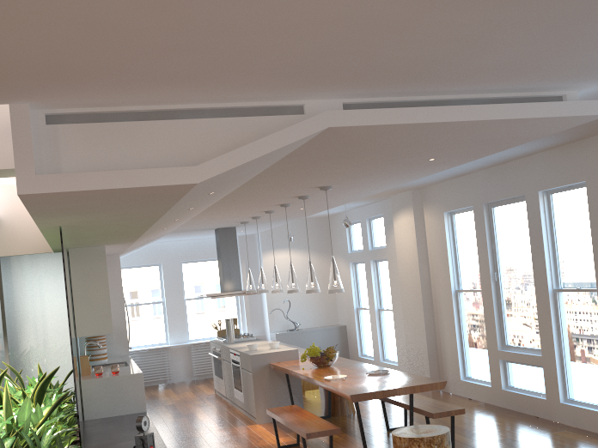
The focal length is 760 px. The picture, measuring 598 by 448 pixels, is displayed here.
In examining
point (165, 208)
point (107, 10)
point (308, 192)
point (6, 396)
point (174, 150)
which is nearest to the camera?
point (107, 10)

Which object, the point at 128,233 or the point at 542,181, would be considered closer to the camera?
the point at 128,233

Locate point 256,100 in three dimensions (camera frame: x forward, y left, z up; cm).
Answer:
(414, 23, 66)

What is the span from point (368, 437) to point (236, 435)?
1.58 m

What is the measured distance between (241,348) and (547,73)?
6.66 meters

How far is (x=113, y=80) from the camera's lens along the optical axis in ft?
11.3

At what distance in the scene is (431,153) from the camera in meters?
5.55

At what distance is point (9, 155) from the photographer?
4.73m

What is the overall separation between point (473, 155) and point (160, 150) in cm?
284

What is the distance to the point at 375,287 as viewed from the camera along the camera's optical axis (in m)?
12.2

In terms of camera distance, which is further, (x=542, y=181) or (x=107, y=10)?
(x=542, y=181)

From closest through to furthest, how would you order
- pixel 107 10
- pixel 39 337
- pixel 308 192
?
pixel 107 10, pixel 308 192, pixel 39 337

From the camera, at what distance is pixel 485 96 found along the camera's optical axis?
15.0 feet

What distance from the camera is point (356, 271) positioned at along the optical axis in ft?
43.0

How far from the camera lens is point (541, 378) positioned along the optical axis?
7975 millimetres

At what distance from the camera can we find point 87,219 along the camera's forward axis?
5.23 metres

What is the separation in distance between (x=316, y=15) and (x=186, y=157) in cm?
140

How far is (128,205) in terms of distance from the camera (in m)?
4.62

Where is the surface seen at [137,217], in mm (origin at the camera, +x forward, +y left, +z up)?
(5476, 1160, 45)

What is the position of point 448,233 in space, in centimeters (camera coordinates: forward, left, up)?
(965, -188, -13)

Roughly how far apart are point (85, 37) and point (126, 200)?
5.29ft

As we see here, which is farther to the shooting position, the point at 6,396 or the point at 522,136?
the point at 6,396

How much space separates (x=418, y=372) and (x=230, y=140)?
7.06m
